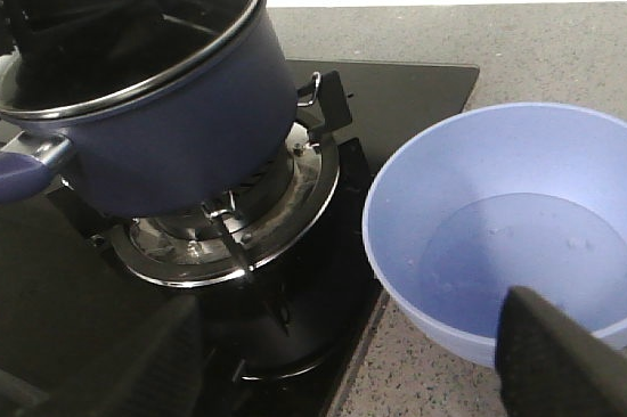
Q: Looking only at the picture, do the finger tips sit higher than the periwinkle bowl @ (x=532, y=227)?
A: No.
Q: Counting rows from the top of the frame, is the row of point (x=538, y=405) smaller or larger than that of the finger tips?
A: The row number is larger for point (x=538, y=405).
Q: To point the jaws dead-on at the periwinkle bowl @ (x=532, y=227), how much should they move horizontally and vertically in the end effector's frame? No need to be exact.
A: The gripper should go 10 cm right and 7 cm down.
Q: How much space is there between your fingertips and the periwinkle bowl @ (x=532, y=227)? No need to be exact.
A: I estimate 23 cm.
